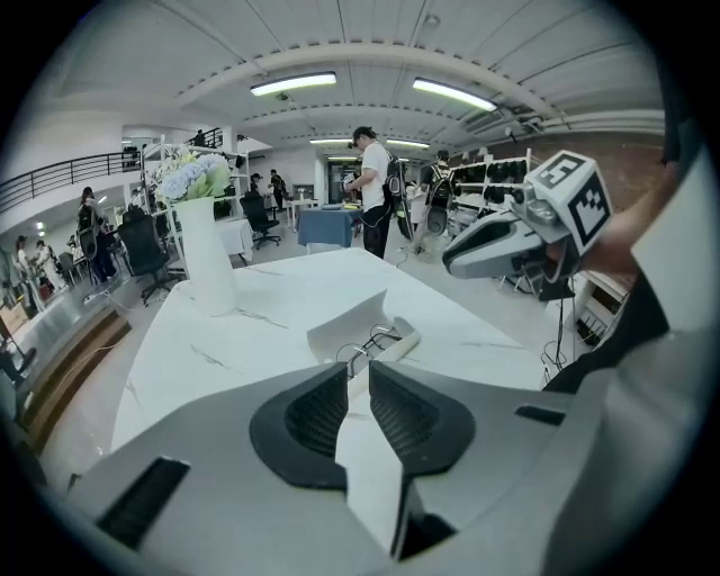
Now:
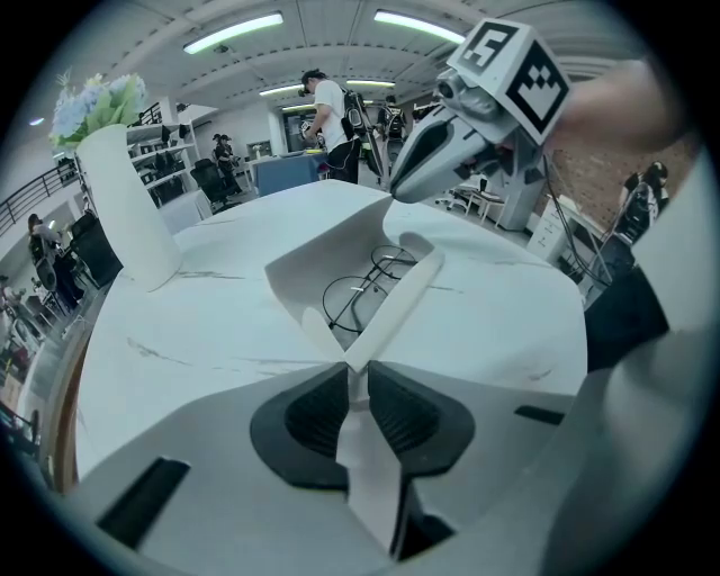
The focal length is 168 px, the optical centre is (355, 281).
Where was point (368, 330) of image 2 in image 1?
[357, 376]
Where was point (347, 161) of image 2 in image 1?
[379, 221]
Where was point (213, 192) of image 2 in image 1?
[256, 223]
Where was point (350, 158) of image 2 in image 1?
[383, 219]
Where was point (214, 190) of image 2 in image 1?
[257, 221]
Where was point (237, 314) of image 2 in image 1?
[283, 351]
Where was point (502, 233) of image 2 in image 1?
[521, 297]
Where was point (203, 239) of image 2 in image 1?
[256, 284]
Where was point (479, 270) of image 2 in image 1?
[446, 349]
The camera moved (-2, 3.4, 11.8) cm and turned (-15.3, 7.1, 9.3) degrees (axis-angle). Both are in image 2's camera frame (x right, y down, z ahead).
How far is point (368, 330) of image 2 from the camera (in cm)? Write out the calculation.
Match in image 1: (357, 376)
Lens distortion: too large to triangulate
Depth: about 12.6 cm
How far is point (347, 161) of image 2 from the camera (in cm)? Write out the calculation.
Match in image 1: (379, 221)
Lens distortion: too large to triangulate
Depth: about 127.8 cm
